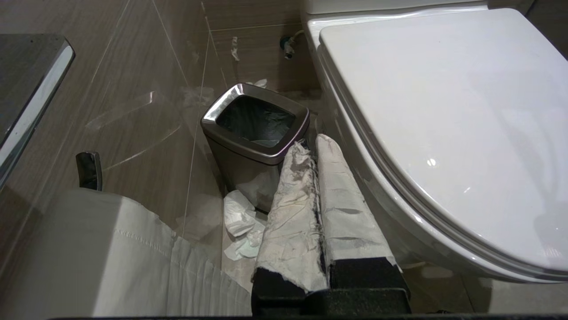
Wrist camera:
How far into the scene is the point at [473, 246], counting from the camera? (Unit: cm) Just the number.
33.5
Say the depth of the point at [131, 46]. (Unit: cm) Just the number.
39.3
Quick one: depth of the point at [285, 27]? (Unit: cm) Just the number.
91.4
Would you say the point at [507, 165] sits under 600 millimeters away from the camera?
Yes
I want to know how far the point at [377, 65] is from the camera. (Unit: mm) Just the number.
486
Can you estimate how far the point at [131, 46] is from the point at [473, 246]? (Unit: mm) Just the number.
503
